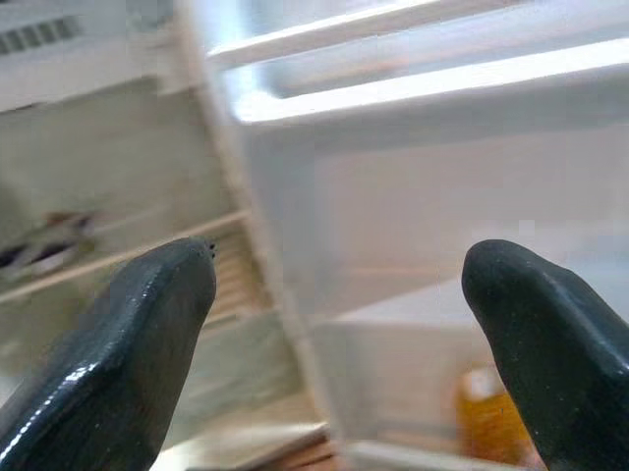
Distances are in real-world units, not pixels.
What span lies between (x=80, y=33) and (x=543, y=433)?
0.532m

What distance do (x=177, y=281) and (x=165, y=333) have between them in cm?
1.0

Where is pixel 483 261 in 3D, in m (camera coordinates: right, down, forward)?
(0.038, 0.006, 0.092)

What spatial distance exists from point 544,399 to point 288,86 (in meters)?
0.311

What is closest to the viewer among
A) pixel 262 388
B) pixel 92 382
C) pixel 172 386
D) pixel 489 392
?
pixel 92 382

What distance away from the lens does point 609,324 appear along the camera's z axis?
6.2cm

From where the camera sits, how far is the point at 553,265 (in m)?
0.077

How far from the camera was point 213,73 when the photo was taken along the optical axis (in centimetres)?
33.3

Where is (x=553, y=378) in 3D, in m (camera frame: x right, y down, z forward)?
(0.041, 0.025, 0.069)

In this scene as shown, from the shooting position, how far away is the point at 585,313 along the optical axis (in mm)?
64

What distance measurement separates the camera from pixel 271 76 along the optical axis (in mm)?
334

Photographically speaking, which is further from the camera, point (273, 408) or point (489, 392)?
point (273, 408)

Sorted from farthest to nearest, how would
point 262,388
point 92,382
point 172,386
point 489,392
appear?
point 262,388 > point 489,392 > point 172,386 > point 92,382

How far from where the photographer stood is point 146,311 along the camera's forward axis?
65 millimetres

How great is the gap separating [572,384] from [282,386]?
2.770 feet

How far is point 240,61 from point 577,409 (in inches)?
12.85

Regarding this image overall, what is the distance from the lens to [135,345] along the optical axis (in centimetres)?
6.1

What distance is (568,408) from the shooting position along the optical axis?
0.216ft

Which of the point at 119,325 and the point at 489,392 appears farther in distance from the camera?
the point at 489,392

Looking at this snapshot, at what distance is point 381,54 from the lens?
0.279 meters

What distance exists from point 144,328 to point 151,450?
0.024m

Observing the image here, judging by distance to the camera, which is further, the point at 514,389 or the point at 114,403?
the point at 514,389

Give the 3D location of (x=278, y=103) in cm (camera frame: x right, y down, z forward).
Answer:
(-3.3, -11.4, 34.8)
